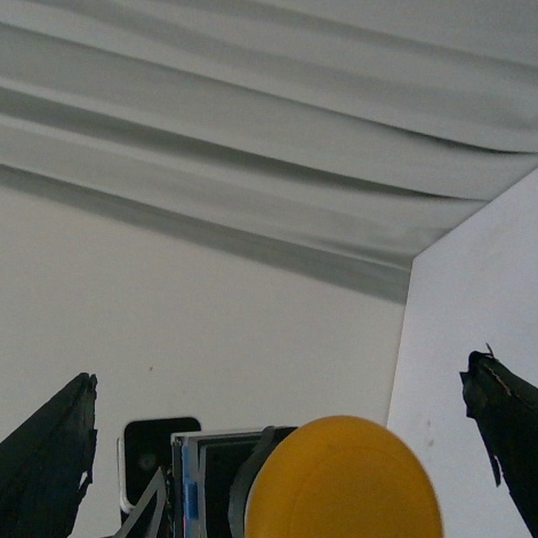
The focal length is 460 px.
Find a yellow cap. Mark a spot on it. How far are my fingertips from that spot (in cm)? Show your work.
Where the fingertips would meet: pixel (261, 375), depth: about 10.0 cm
Yellow cap: pixel (344, 484), depth: about 7.4 cm
Ahead = object depth - fingertip depth = 7.4 - 10.0 = -2.6 cm
Right of the fingertips: about 1.2 cm
Down from the fingertips: about 1.2 cm
Straight-line distance = sqrt(ahead^2 + right^2 + down^2) = sqrt((-2.6)^2 + 1.2^2 + 1.2^2) = 3.1 cm
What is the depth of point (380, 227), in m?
0.730
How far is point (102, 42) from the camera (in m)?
0.476
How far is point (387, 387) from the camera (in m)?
0.806
